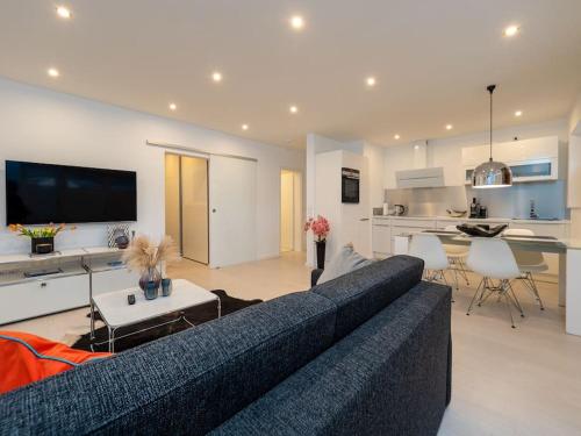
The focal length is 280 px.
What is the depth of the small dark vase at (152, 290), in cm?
218.0
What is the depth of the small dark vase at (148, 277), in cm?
219.6
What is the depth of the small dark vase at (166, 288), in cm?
227.1
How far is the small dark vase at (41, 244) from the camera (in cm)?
299.8
